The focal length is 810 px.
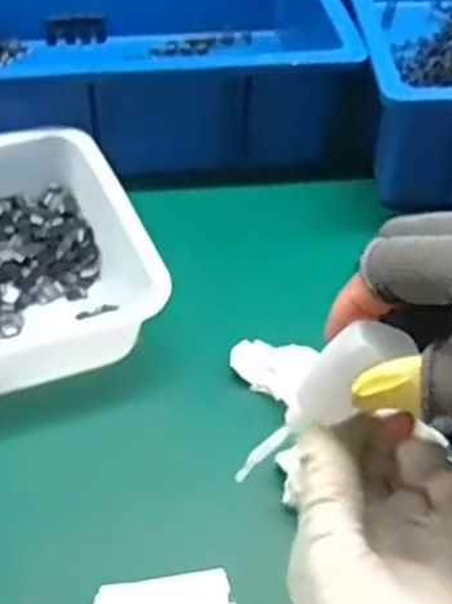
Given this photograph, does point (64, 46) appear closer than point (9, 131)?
No

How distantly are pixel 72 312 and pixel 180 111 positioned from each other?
0.204 metres

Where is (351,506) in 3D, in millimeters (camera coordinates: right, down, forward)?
(51, 83, 325)

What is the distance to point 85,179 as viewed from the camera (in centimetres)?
68.4

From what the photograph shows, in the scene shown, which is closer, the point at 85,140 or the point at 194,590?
the point at 194,590

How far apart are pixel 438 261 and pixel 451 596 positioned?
0.132 m

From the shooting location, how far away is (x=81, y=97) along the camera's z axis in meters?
0.674

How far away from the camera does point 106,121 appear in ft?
2.253

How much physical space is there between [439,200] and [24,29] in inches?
19.96

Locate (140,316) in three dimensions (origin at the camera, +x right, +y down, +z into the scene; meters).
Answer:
(-0.059, 0.010, 0.550)

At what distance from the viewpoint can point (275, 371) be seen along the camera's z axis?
1.803 feet

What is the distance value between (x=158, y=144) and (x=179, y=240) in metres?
0.115

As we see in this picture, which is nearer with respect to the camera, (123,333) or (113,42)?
(123,333)

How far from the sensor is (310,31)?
932 millimetres

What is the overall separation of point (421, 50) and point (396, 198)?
0.292m

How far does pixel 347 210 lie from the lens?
0.714 m

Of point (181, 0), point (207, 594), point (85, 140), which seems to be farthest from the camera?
point (181, 0)

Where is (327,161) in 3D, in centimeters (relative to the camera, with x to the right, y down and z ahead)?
(8.8, -12.1, 72.6)

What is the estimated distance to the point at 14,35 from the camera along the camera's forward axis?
36.04 inches

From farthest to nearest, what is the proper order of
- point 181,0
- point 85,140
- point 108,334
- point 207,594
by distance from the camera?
point 181,0, point 85,140, point 108,334, point 207,594

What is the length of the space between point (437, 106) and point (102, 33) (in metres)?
0.435

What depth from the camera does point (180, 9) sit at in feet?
2.994

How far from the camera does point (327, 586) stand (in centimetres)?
30.4
